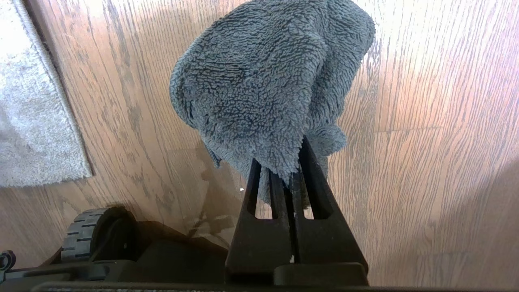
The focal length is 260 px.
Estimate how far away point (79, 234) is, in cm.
42.7
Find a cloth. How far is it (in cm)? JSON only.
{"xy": [42, 151], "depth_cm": 45.9}
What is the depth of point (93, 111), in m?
0.46
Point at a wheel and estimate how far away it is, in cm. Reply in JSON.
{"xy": [99, 239], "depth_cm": 44.7}
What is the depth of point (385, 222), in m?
0.54
